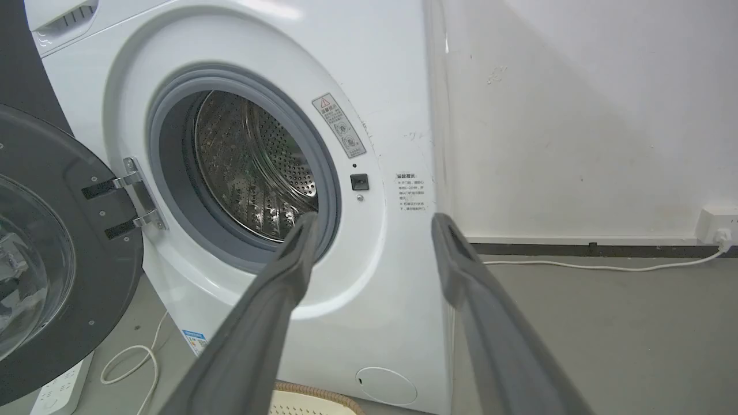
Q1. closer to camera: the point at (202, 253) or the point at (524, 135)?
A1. the point at (202, 253)

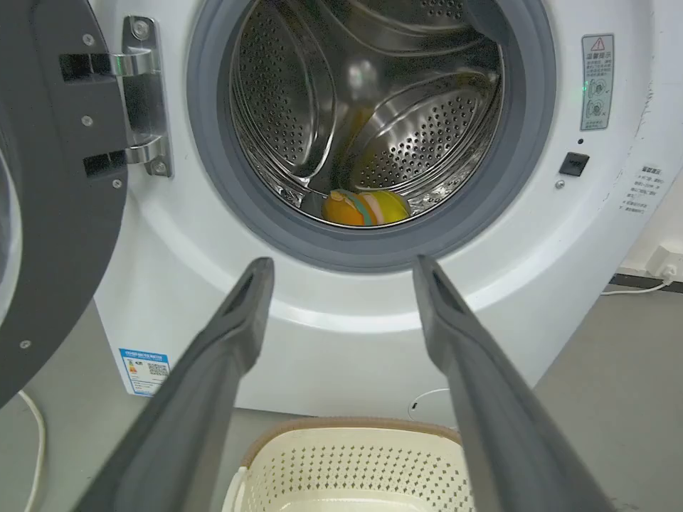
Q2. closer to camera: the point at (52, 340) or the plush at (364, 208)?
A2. the point at (52, 340)

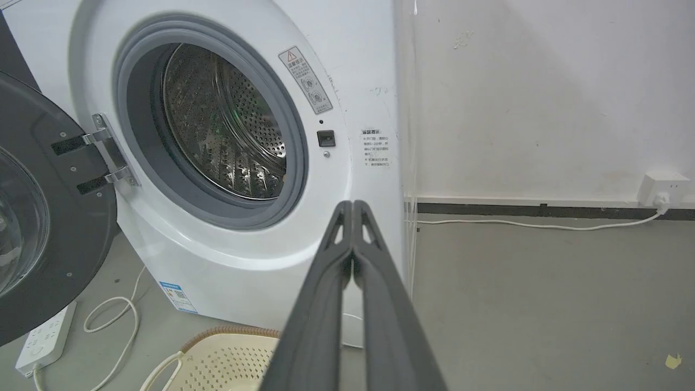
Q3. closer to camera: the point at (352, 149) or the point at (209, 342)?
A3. the point at (352, 149)

